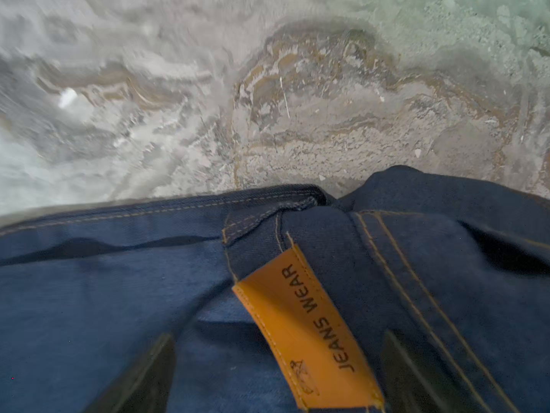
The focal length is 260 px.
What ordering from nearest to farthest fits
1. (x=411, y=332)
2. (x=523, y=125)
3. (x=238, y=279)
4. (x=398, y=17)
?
(x=411, y=332), (x=238, y=279), (x=398, y=17), (x=523, y=125)

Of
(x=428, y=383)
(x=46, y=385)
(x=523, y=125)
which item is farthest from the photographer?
(x=523, y=125)

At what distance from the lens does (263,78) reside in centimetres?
17.2

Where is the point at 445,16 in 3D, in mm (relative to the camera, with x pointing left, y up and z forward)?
(-126, 132, 186)

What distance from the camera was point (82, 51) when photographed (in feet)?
0.51

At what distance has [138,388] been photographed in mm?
72

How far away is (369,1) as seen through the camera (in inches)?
6.99

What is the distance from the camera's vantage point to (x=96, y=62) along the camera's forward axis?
158mm

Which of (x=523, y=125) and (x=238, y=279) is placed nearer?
(x=238, y=279)

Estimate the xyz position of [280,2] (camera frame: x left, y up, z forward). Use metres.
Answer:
(-0.004, 0.129, 0.170)

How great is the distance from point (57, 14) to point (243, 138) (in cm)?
12.9

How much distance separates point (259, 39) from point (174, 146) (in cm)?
8.8

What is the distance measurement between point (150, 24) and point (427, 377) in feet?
0.70

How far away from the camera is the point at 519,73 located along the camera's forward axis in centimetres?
19.8

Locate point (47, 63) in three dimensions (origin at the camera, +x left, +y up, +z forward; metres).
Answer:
(0.137, 0.081, 0.155)

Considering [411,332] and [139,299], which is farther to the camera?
[139,299]

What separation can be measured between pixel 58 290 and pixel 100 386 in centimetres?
6.0

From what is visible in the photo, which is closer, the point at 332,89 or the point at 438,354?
the point at 438,354

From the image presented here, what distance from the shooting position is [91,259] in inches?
6.32

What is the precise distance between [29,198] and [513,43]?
0.36 m

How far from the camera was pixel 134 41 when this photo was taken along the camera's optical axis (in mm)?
160

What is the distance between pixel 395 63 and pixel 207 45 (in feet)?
0.43

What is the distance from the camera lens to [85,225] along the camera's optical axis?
0.531ft
